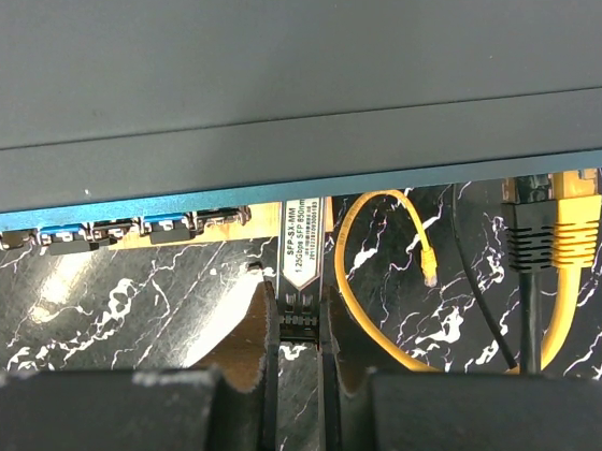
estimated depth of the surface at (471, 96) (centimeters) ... 10.8
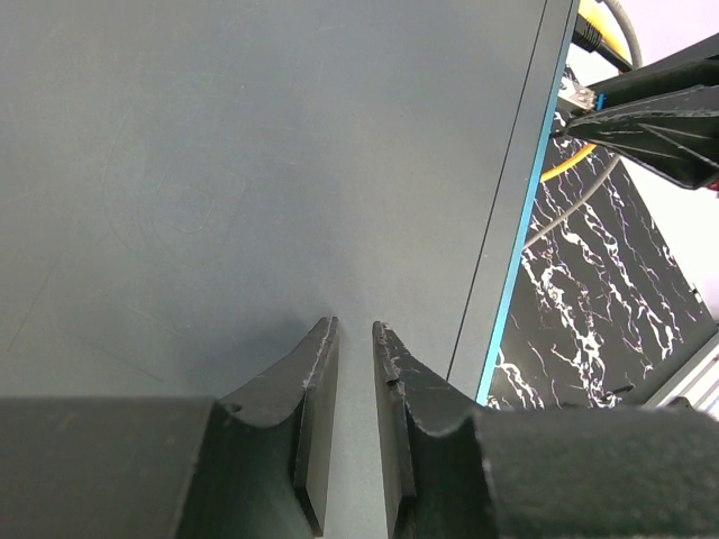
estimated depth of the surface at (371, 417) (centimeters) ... 17.0
